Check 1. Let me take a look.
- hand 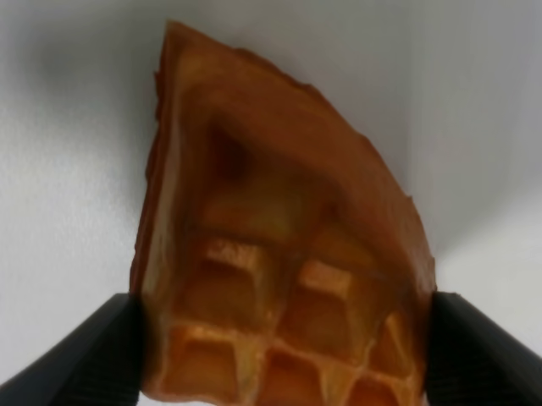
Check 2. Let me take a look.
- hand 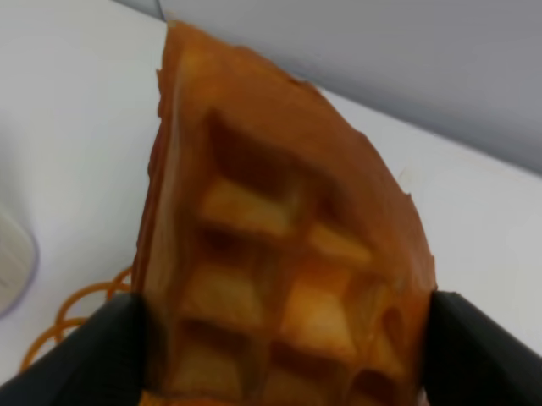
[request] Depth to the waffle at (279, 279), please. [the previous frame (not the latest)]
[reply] From where the picture was taken, the waffle at (279, 279) is about 95 millimeters away.
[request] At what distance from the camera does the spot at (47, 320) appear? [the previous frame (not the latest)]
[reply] The depth of the spot at (47, 320) is 137 millimeters.
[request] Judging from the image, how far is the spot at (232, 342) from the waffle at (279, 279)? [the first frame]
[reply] The direct distance between the spot at (232, 342) and the waffle at (279, 279) works out to 16 millimeters.
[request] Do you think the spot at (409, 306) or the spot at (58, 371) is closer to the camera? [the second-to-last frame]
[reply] Of the spot at (409, 306) and the spot at (58, 371), the lower depth value goes to the spot at (58, 371).
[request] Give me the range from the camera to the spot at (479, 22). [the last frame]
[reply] The camera sees the spot at (479, 22) at a depth of 263 millimeters.
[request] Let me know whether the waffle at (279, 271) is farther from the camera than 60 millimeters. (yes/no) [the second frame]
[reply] yes
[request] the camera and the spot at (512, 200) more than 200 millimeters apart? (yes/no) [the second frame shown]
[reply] yes
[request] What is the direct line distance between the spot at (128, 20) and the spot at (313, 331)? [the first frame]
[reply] The estimated distance from the spot at (313, 331) to the spot at (128, 20) is 73 millimeters.
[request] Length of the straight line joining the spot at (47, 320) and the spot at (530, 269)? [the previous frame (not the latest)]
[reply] Between the spot at (47, 320) and the spot at (530, 269), the distance is 130 millimeters.
